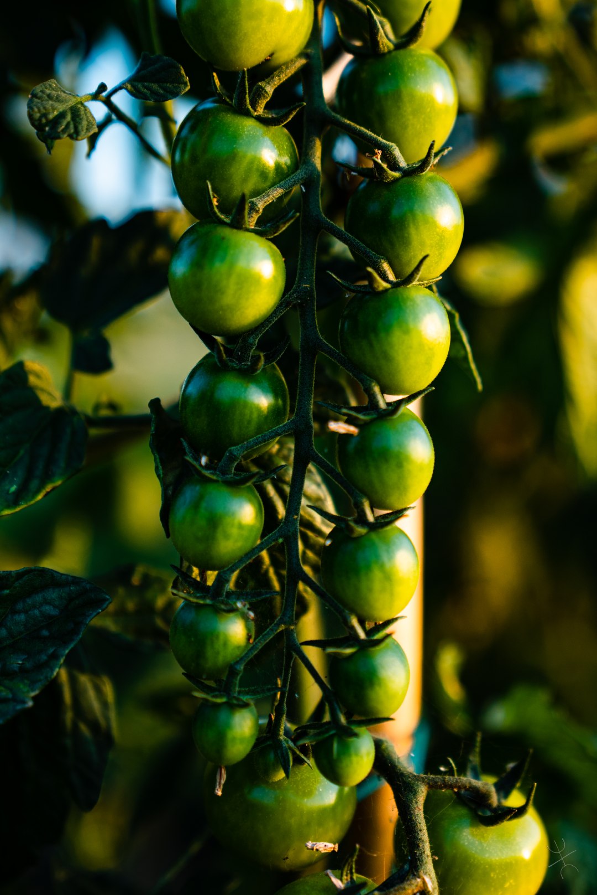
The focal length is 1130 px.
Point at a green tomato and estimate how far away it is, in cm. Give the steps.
Pixel: (278, 815)
Endpoints: (207, 811), (351, 818)
Span in pixels = √((351 - 207)² + (818 - 811)²) = 144 px
Physical span ≈ 3.5 cm
Distance from the camera = focal length · physical span / span in pixels = 1130 · 3.5 / 144 = 27.5 cm
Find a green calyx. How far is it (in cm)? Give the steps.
Pixel: (391, 172)
Endpoints: (339, 166), (450, 150)
Span in pixels = √((450 - 339)² + (166 - 150)²) = 112 px
Physical span ≈ 2.4 cm
Distance from the camera = focal length · physical span / span in pixels = 1130 · 2.4 / 112 = 24.2 cm
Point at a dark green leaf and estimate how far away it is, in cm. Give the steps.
Pixel: (87, 729)
Endpoints: (74, 651), (88, 810)
Span in pixels = √((88 - 74)² + (810 - 651)²) = 160 px
Physical span ≈ 4.7 cm
Distance from the camera = focal length · physical span / span in pixels = 1130 · 4.7 / 160 = 33.2 cm
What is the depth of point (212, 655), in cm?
23.4
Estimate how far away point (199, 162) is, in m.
0.24
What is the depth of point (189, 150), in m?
0.24
